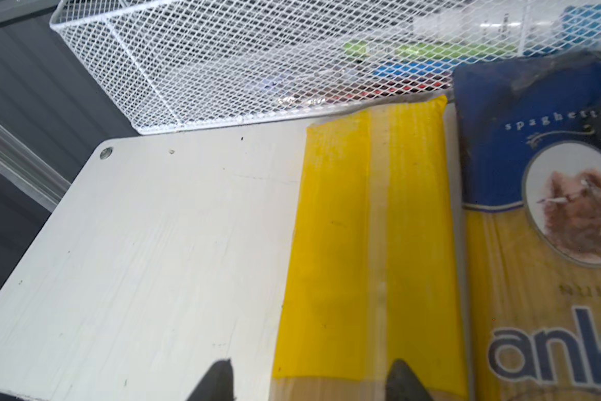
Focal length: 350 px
Q: To bring the top board @ x=153, y=254 to the plain yellow bag @ x=367, y=228, should the robot move it toward the left or the right side of the image?
A: Right.
Q: Would moving the gripper ahead by 200 mm leave its fingertips short of the top board @ x=153, y=254? True or false?
A: False.
Q: Would the fingertips end up short of the plain yellow bag @ x=367, y=228 if the gripper moved forward exactly 100 mm? True or false?
A: False.
